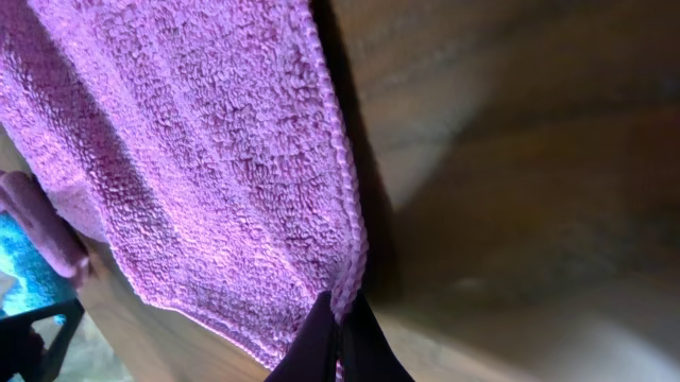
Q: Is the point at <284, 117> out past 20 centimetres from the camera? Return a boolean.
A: False
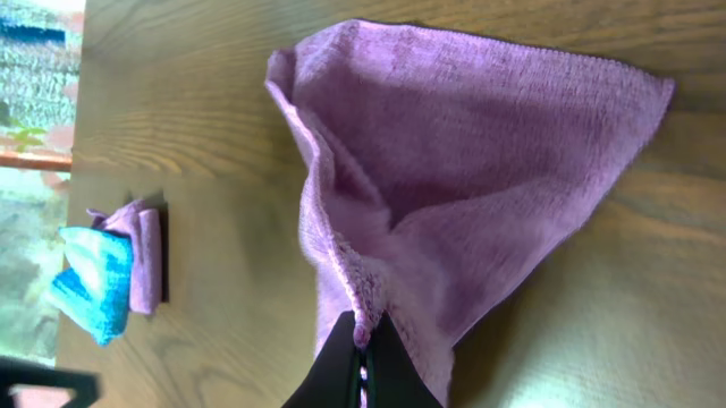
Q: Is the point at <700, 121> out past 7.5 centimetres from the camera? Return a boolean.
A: True
